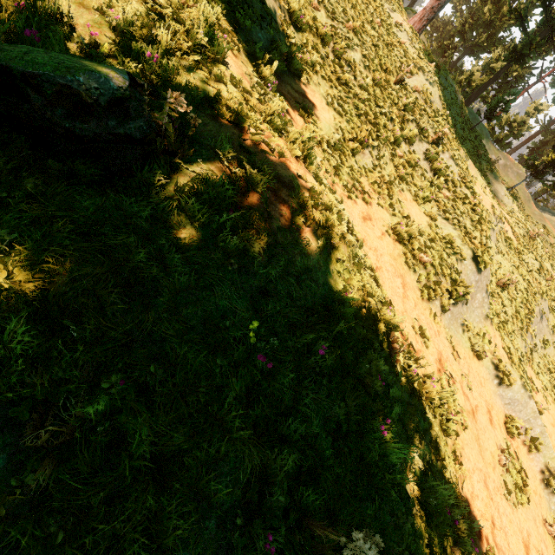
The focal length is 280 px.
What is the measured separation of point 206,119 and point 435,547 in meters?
5.86

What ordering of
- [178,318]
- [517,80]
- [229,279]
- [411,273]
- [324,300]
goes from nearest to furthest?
[178,318] < [229,279] < [324,300] < [411,273] < [517,80]

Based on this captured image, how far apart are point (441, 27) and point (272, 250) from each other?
3366 inches

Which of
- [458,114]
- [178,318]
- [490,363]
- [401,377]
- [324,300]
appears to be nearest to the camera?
[178,318]

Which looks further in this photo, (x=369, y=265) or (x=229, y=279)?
(x=369, y=265)

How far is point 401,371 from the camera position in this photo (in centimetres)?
451

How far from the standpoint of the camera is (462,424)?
6395 mm

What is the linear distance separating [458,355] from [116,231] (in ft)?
31.1

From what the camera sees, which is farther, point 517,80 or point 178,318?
point 517,80

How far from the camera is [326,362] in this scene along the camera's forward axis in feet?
9.25

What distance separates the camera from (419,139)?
1185 centimetres

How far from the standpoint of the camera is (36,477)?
155cm

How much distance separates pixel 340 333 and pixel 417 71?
15540 mm

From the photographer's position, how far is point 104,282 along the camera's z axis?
6.75ft

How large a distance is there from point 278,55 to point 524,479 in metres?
13.2

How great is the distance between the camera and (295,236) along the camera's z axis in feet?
10.5

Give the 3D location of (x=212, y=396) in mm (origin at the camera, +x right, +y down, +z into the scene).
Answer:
(-474, 874, 2035)

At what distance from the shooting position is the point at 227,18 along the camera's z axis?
18.2ft

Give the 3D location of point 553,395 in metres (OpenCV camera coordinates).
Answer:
(13.27, 5.64, 13.33)

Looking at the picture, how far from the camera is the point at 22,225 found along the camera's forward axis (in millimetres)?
1987

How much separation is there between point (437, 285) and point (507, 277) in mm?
9133

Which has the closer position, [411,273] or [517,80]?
[411,273]

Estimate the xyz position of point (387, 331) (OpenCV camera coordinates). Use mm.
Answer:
(1841, 909, 4656)
